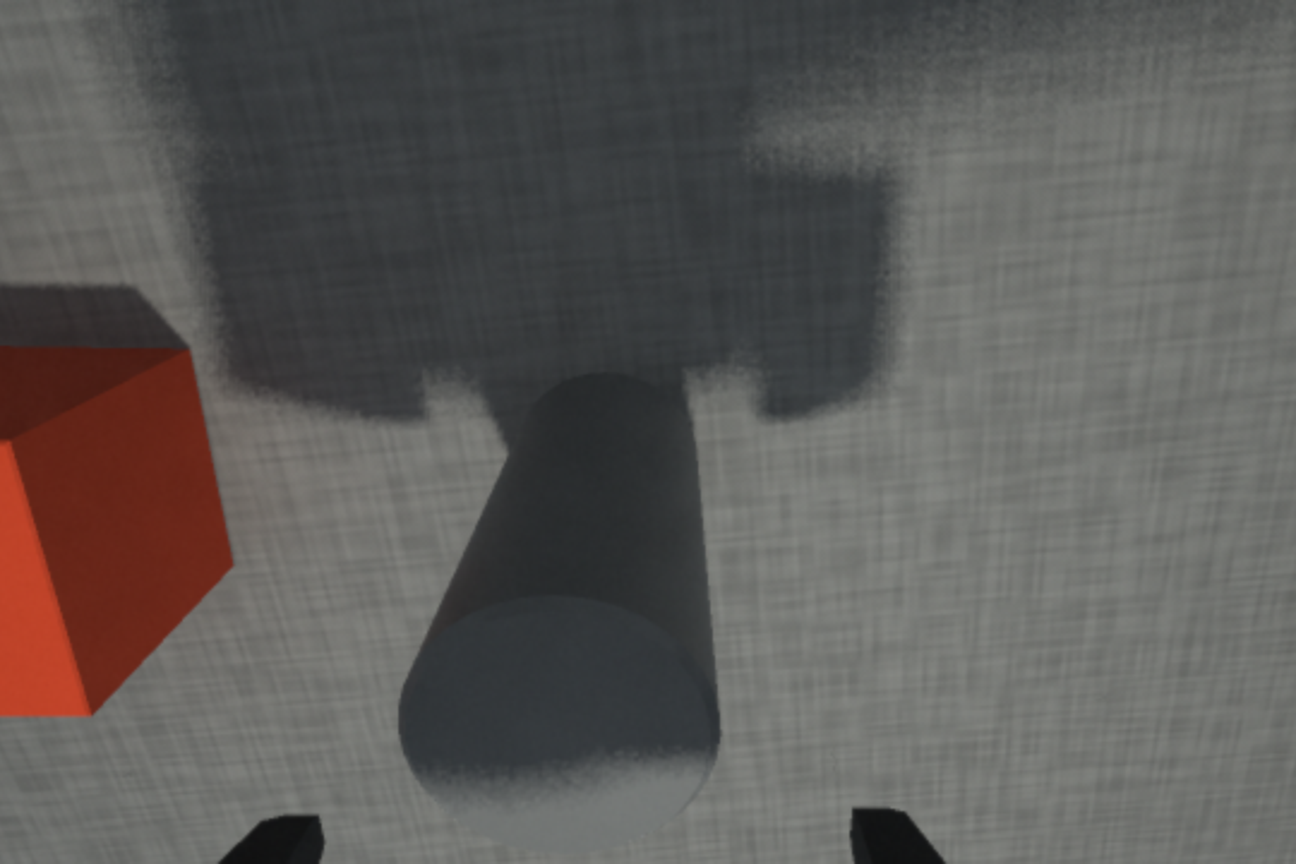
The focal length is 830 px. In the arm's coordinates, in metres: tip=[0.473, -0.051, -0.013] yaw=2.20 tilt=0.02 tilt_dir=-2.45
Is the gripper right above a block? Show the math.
Block: at (51, 522)
Going straight down, the gripper lands at: (590, 799)
Offset right in the image ~ -0.087 m
Offset up in the image ~ 0.019 m
Image right, in the arm's axes = (cos(yaw), sin(yaw)) = (cos(2.20), sin(2.20)) = (-0.589, 0.808)
Image up, in the arm's axes = (-sin(yaw), cos(yaw)) = (-0.808, -0.589)
Move = offset right * image right + offset up * image up = -0.087 * (-0.589, 0.808) + 0.019 * (-0.808, -0.589) = (0.036, -0.081) m
Goal = tip + move = (0.473, -0.051) + (0.036, -0.081) = (0.509, -0.132) m
Distance to move = sqrt(0.036**2 + (-0.081)**2) = 0.089 m
Lined up (within 0.02 m)? 0.089 >= 0.02, so no
